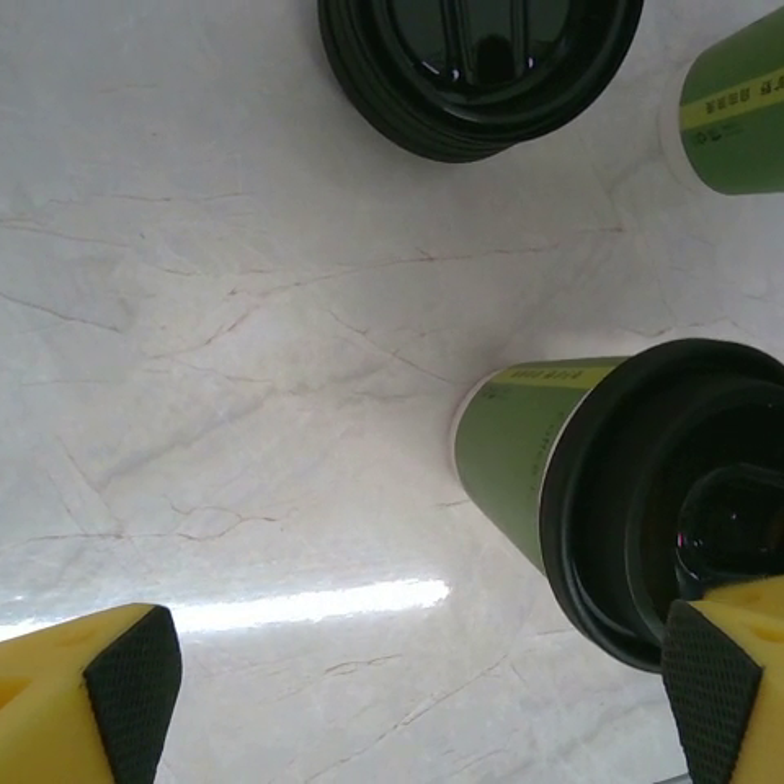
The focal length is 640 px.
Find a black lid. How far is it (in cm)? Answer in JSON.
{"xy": [463, 80], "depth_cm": 20.1}
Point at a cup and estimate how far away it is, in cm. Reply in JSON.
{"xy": [662, 474], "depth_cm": 15.2}
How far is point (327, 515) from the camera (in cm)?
24.1
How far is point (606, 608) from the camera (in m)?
0.158
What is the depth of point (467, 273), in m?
0.256
